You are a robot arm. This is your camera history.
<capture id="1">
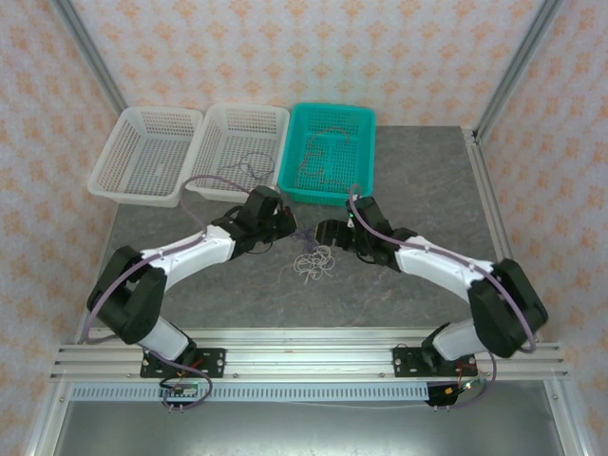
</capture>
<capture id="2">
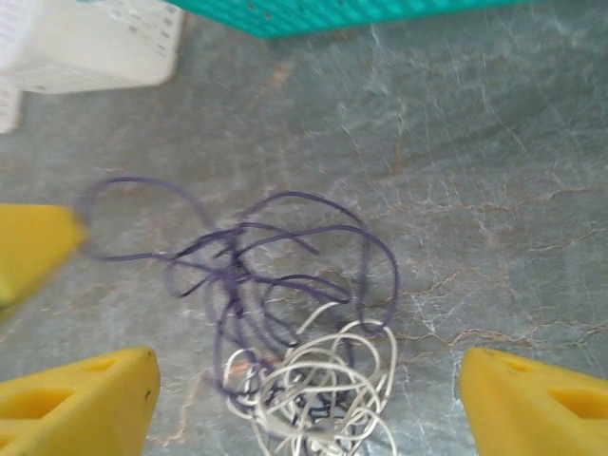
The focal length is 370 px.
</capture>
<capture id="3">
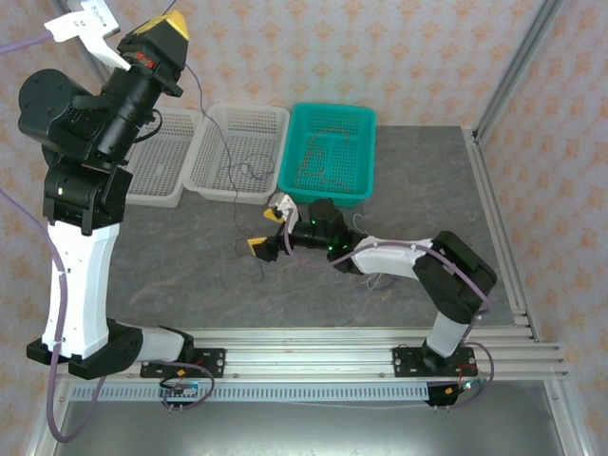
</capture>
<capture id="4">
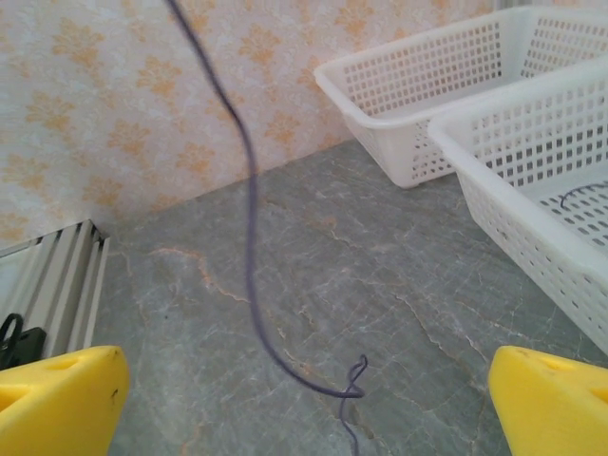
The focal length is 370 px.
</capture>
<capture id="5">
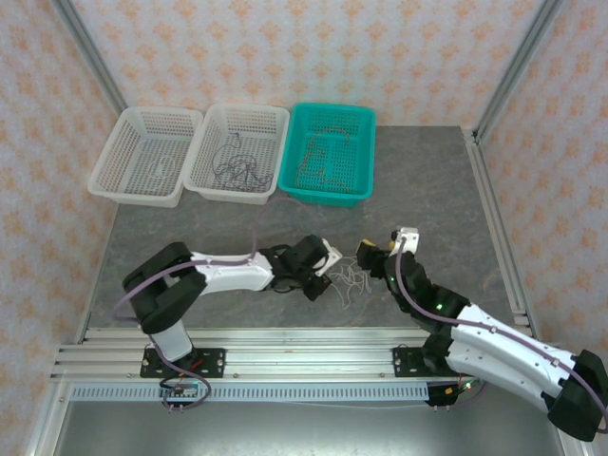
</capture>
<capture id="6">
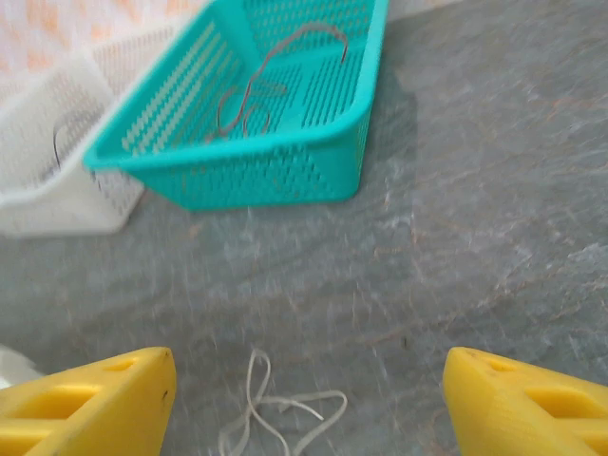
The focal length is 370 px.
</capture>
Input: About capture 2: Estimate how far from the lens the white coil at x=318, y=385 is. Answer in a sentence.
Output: The range from the camera to the white coil at x=318, y=385 is 18.4cm.
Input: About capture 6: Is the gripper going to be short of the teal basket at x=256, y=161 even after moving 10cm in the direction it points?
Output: Yes
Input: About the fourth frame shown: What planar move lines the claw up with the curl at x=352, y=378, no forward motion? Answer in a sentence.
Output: In the wrist camera view, aligning the jaws with the curl at x=352, y=378 takes a move of 3.3cm to the right and 14.7cm down.
